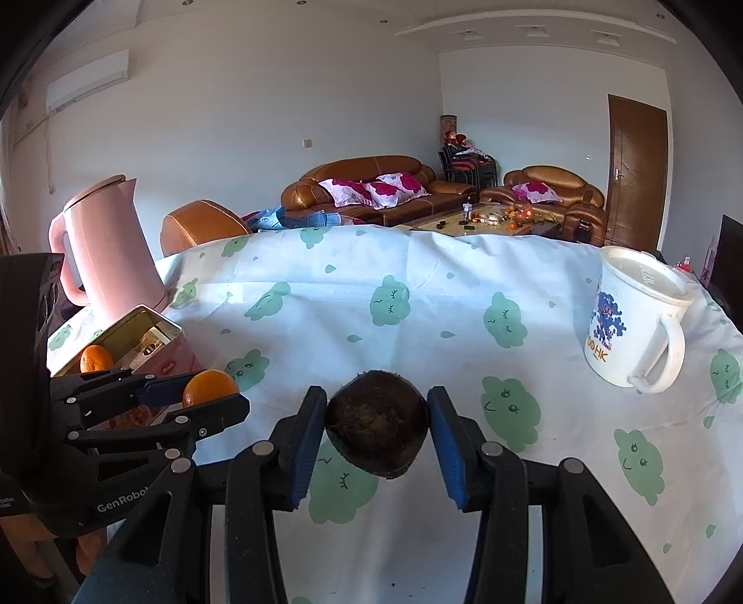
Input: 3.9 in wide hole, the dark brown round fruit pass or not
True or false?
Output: True.
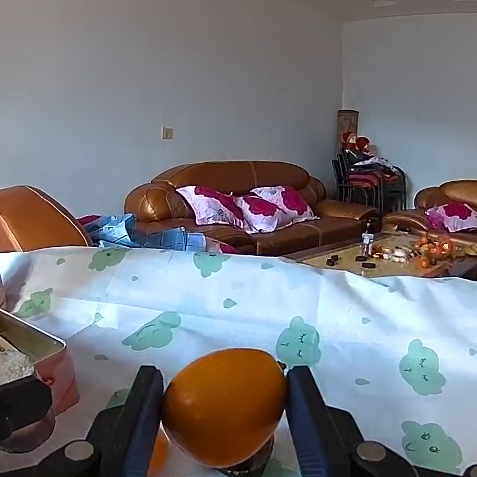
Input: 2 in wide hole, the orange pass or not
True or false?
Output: True.
